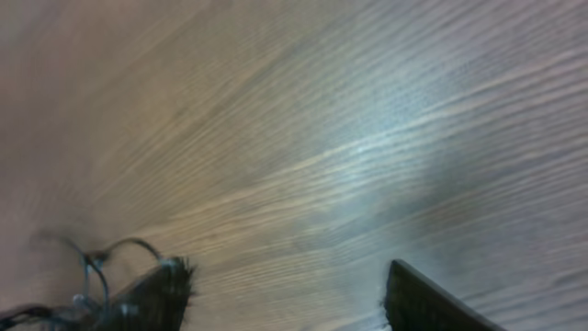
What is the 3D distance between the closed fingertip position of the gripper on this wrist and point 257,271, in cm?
25.9

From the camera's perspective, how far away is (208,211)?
35.8 centimetres

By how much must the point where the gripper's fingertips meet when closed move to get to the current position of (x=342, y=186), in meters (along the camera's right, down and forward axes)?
(0.051, -0.013, 0.204)

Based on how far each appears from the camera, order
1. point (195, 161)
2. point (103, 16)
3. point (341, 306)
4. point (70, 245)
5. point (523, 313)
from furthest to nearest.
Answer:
point (70, 245)
point (103, 16)
point (195, 161)
point (341, 306)
point (523, 313)

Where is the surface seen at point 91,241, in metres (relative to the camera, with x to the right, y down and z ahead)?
(-0.294, 0.114, 0.435)

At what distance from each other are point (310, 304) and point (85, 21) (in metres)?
0.493

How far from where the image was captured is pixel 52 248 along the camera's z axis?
0.467 metres

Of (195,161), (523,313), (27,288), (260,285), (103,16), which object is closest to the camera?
(523,313)

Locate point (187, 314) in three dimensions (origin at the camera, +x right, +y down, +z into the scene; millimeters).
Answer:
(-130, 190, 373)

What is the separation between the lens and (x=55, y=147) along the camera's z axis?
1.513 feet

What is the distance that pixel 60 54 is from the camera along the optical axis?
0.453 metres

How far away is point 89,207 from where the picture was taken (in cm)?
43.4

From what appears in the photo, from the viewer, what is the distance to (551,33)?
0.772 feet

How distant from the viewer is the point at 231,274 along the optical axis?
348 millimetres

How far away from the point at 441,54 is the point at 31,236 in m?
0.642

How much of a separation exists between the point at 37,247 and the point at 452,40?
2.123 ft

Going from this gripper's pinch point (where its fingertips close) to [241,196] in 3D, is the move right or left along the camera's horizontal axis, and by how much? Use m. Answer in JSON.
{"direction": "left", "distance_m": 0.057}

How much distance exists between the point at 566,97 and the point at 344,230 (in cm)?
21.2

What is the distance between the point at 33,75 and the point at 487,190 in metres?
0.650

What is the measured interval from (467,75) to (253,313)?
12.82 inches

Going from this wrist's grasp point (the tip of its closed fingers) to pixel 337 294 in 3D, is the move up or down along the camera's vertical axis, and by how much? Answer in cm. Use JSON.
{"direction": "down", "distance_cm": 9.8}

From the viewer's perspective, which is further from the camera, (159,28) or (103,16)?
(103,16)

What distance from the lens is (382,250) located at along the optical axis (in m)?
0.286

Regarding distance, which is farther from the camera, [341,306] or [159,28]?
[159,28]

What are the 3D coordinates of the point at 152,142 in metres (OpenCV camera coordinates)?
(-0.182, -0.027, 0.388)

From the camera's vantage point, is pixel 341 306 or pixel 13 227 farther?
pixel 13 227

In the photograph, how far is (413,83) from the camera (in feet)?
0.895
